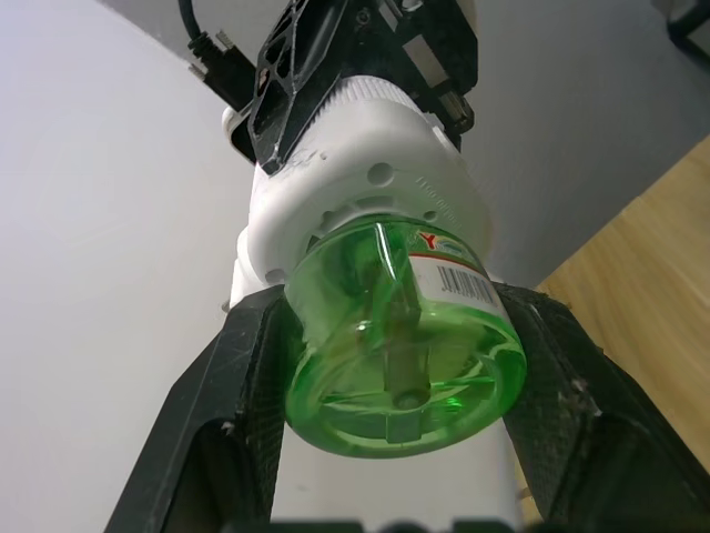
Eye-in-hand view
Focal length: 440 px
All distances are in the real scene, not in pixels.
<question>Straight-line distance, the point at <51, 263> to the point at <382, 124>? No need to be exact. Tell me briefly.</question>
<answer>I'd say 35 centimetres.</answer>
<question>Find the depth of the point at <51, 263>. No need to be exact. Tell me briefly.</question>
<answer>It's 34 centimetres away.</answer>
<question>Is the point at <590, 374> more distant from the camera than 4 centimetres?</question>
<answer>yes</answer>
<question>Does the gap between the lens and the point at <508, 293> exceed 4 centimetres?</question>
<answer>yes</answer>
<question>For this image, determine the depth of the point at <483, 361>. No need to be exact. Tell me briefly.</question>
<answer>Maybe 7 centimetres.</answer>
<question>How far from the camera would you say the point at <663, 360> is? No need to be exact. Tell me briefly.</question>
<answer>Around 32 centimetres.</answer>
